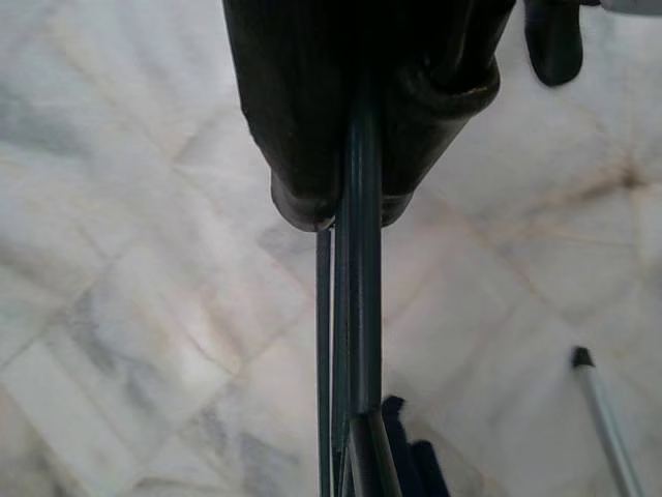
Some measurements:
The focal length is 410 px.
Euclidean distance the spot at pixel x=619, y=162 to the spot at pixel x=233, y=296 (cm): 63
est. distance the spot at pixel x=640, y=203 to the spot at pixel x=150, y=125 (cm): 76
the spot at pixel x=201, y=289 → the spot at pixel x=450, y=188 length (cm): 43
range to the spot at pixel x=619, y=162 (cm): 63
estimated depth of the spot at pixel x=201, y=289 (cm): 67
